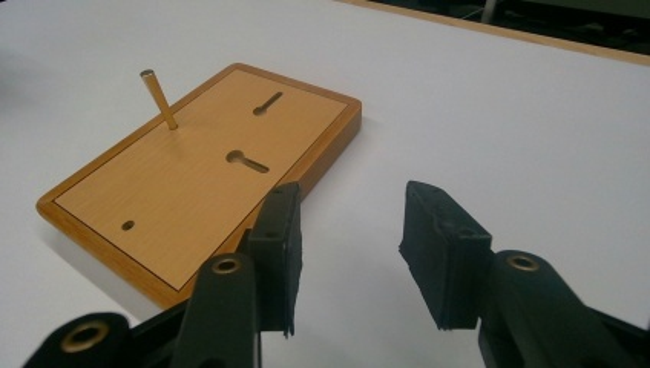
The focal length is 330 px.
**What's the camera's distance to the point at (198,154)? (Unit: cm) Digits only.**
20.4

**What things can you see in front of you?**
I can see a wooden board with holes and slots, a thin peg standing in it, a pale table, and my two dark gripper fingers.

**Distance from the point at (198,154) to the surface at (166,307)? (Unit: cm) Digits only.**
9.3

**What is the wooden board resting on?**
A pale tabletop

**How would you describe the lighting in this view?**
Somewhat dim, with soft shadows

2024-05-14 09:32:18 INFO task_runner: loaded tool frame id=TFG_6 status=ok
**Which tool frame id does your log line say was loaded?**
The log line says the tool frame id loaded was TFG_6.

